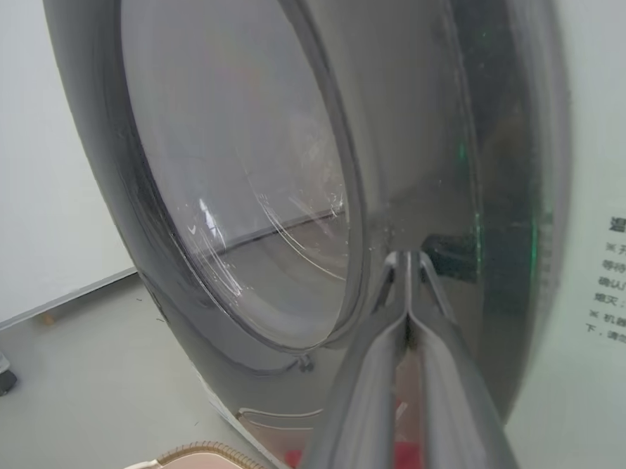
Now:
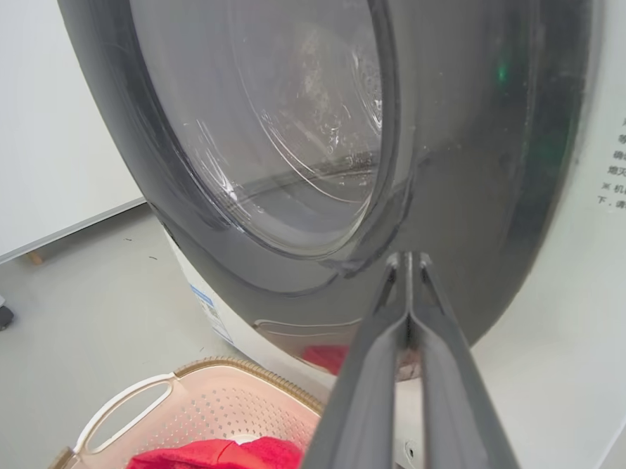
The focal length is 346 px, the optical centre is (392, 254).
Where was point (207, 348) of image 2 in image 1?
[202, 422]
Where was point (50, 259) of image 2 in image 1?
[62, 320]
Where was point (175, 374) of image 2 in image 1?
[158, 461]
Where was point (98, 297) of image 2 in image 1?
[101, 362]
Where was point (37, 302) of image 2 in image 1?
[42, 366]
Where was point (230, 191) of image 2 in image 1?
[221, 272]
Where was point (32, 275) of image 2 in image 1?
[42, 337]
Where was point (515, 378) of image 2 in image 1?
out of view
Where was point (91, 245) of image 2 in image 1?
[103, 305]
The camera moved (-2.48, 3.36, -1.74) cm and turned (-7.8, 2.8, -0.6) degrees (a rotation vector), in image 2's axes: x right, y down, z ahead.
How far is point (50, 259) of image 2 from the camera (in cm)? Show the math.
Match in image 1: (62, 320)
Lens distortion: too large to triangulate
Estimated depth: about 88.4 cm
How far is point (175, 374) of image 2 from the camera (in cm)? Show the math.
Match in image 1: (158, 461)
Lens distortion: too large to triangulate
Estimated depth: about 39.3 cm
